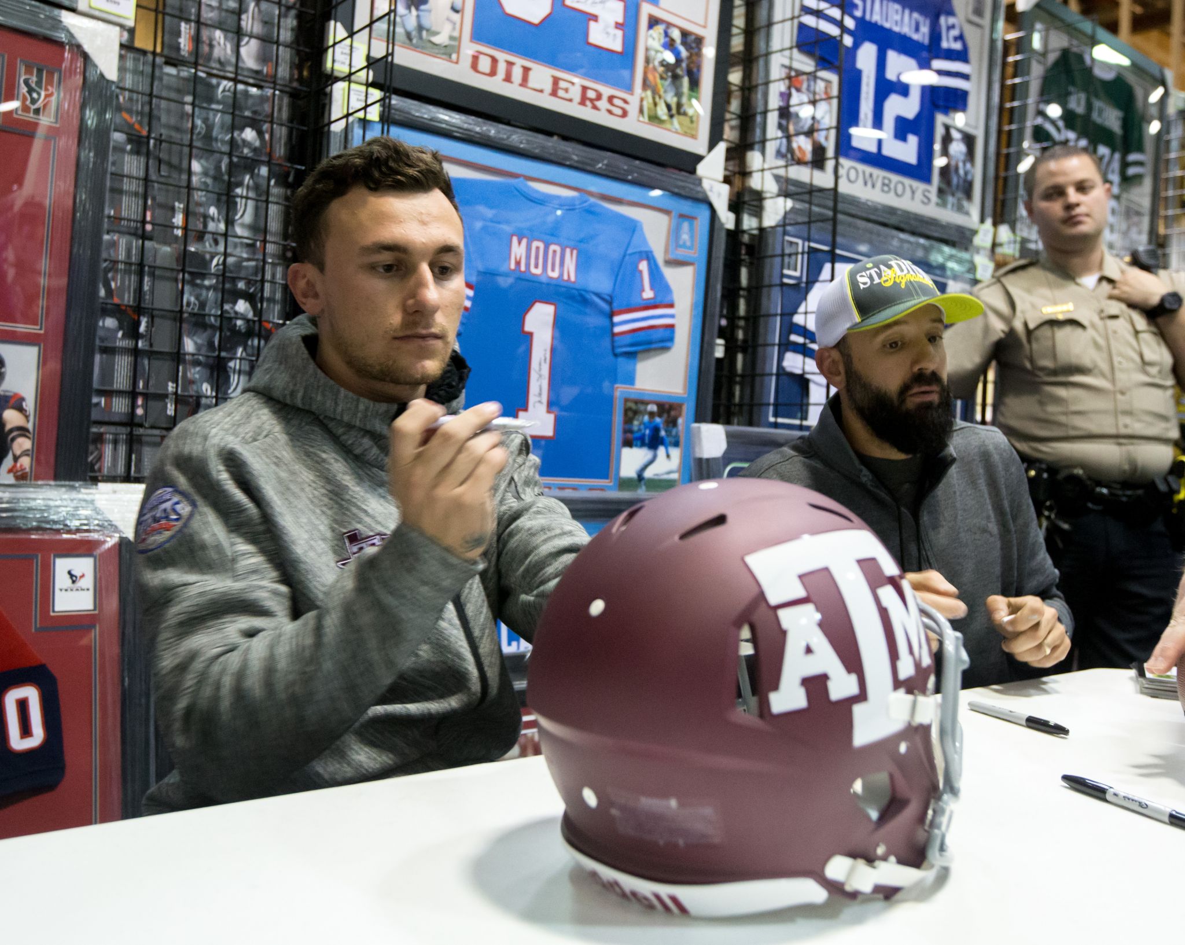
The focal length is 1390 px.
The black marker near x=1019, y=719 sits 1.51 m from the camera.
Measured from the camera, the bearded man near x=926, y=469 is 2.09 m away.
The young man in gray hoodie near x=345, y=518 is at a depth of 1.50 m.
